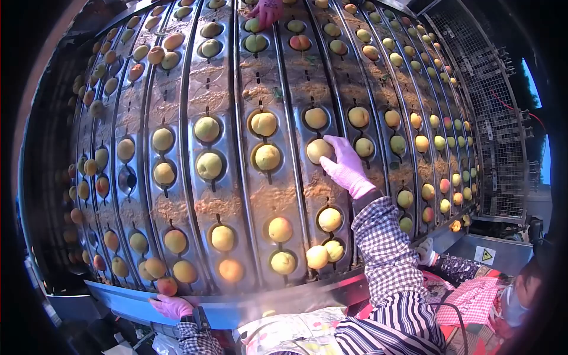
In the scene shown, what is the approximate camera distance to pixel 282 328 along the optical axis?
12.31 inches

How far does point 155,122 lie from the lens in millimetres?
392

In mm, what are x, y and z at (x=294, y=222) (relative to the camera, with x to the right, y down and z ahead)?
(15, 121, 454)

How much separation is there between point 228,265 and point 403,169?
1.954 feet

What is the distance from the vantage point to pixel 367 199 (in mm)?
347

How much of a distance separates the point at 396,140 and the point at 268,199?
1.429 feet

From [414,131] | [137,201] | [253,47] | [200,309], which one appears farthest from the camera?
[414,131]

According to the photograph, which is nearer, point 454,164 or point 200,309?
point 200,309

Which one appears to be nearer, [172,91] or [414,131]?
[172,91]

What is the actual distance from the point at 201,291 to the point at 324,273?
1.164 ft

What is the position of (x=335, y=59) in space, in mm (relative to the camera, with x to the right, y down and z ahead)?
(156, -378, 495)

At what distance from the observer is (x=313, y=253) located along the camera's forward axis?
41.9 cm

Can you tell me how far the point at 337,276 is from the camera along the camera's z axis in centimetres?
44.5

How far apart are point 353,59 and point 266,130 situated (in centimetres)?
40.4

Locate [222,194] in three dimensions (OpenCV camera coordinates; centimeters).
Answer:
(-15.9, 4.7, 41.9)

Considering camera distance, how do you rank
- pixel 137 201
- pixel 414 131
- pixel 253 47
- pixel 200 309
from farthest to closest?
1. pixel 414 131
2. pixel 253 47
3. pixel 137 201
4. pixel 200 309

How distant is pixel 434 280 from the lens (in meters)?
0.380

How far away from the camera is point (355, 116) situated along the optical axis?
477 millimetres

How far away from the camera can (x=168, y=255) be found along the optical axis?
1.265 ft

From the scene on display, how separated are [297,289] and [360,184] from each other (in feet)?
1.247

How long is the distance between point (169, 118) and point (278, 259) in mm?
474

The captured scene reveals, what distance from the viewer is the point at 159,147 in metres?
0.384

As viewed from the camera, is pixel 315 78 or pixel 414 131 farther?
pixel 414 131
